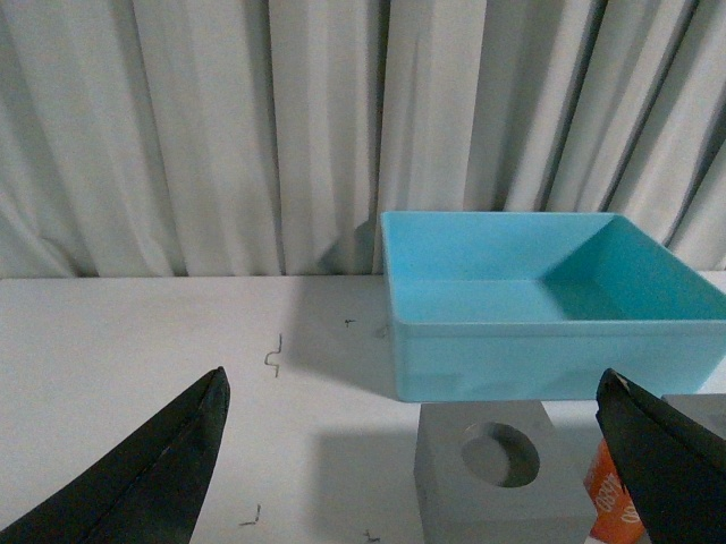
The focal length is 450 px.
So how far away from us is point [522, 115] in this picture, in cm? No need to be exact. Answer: 53 centimetres
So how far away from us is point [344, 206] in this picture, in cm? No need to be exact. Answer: 58 centimetres
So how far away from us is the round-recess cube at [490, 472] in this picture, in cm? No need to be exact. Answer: 30 centimetres
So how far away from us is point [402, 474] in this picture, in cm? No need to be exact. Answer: 37 centimetres
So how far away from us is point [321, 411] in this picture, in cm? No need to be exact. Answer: 43 centimetres
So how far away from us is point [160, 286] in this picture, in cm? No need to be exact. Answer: 61 centimetres
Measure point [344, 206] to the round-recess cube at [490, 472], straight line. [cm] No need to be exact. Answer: 37 centimetres
